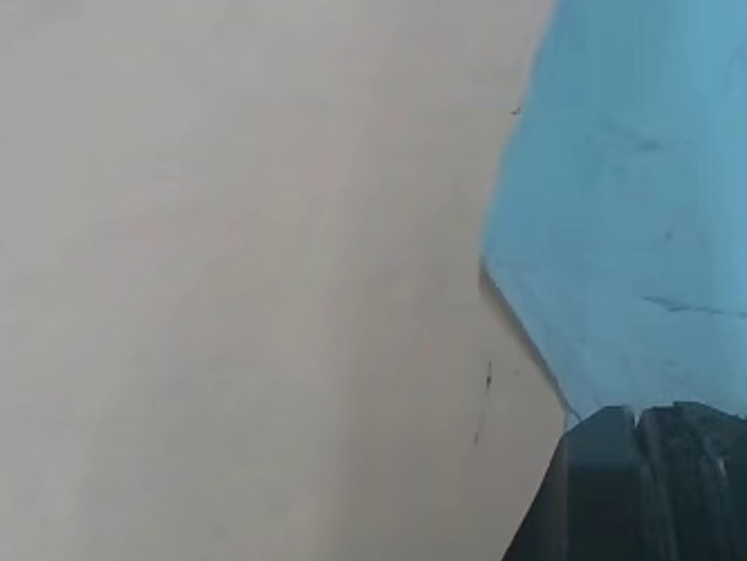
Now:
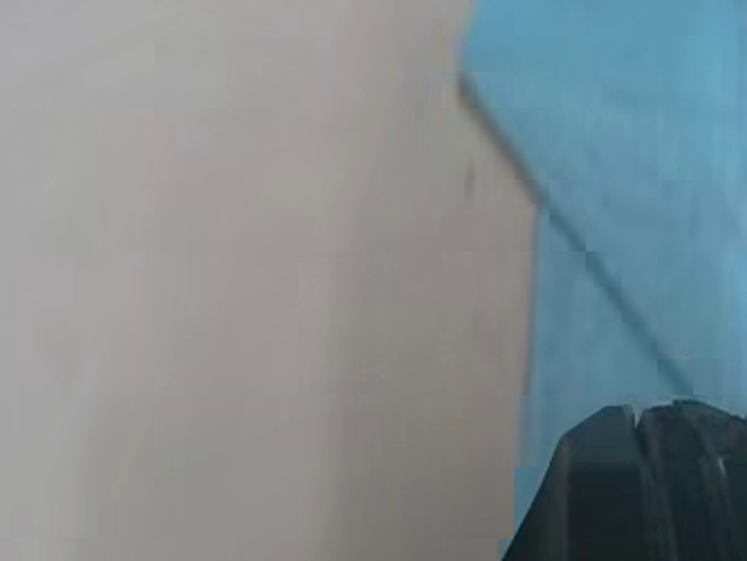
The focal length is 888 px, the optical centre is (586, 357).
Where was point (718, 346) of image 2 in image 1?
out of view
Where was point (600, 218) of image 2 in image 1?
hidden
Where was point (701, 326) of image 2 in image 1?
out of view
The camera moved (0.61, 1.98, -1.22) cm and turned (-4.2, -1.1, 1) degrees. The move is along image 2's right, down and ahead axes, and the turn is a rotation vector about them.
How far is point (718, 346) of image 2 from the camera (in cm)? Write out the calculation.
Same point in image 1: out of view, so can't triangulate
Estimated depth ~ 10.7 cm
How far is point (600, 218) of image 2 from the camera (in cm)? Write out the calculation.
Same point in image 1: hidden, so can't triangulate
Estimated depth ~ 11.6 cm
